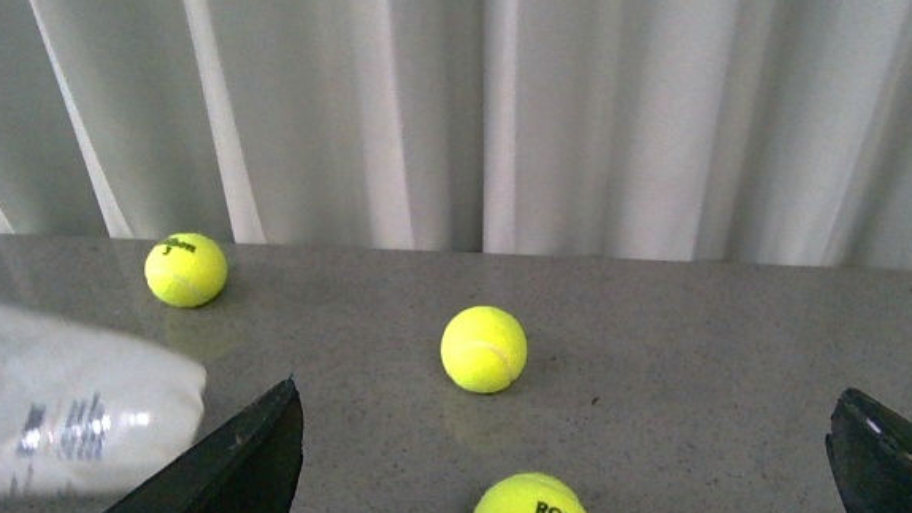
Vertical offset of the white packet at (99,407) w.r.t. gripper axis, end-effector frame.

Down by 20.0cm.

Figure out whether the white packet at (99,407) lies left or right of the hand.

Left.

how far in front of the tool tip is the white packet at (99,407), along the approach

21.0cm.

